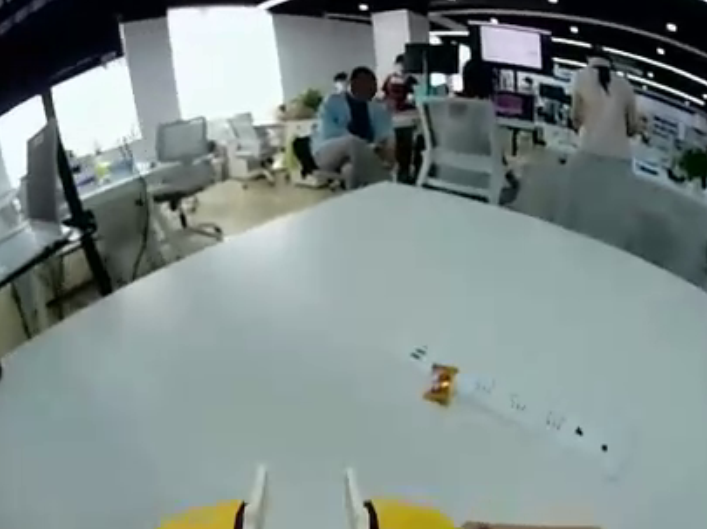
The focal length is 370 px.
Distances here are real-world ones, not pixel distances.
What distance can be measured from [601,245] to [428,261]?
446 millimetres

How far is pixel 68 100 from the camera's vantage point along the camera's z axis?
2.984 m

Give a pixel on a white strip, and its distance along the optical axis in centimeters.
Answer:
[529,416], 31.0 centimeters

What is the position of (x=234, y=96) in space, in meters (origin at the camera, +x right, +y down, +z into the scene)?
(-1.538, -2.391, 4.582)

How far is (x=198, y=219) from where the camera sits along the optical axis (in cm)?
328.0

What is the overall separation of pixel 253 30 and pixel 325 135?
3.535 metres

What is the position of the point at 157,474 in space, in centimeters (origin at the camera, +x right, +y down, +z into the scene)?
(-17.1, 18.1, 25.3)

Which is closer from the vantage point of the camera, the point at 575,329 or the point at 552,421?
the point at 552,421

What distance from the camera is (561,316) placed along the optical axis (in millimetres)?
459

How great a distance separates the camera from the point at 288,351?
0.409 metres

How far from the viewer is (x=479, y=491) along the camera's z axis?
0.244 metres

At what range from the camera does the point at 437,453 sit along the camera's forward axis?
282 millimetres

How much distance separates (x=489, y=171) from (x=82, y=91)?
423.8 centimetres

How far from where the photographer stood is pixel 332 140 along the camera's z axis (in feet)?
7.608

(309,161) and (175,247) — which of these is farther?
(309,161)

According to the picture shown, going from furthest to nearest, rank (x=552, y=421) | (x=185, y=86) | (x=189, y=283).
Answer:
(x=185, y=86)
(x=189, y=283)
(x=552, y=421)

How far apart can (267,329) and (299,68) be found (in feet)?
18.539

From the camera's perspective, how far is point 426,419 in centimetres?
31.5
